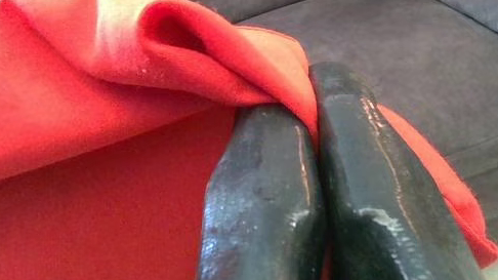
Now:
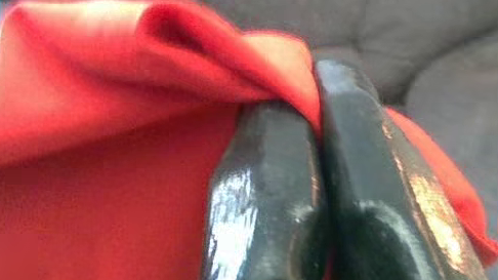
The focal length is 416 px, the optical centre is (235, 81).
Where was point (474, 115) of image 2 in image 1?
out of view
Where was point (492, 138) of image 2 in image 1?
out of view
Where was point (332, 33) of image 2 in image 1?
out of view
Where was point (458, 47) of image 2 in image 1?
out of view
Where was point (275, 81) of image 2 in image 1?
moved
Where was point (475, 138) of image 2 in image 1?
out of view
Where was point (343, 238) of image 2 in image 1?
on the gripper
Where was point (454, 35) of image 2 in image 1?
out of view
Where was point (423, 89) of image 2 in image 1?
out of view
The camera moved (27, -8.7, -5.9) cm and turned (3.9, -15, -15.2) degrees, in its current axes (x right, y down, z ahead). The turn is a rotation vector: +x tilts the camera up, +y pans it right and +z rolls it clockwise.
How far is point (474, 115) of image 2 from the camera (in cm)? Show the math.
Match in image 1: out of view, so can't triangulate
Depth: about 63.1 cm
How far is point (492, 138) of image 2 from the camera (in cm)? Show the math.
Match in image 1: out of view, so can't triangulate
Depth: about 56.8 cm
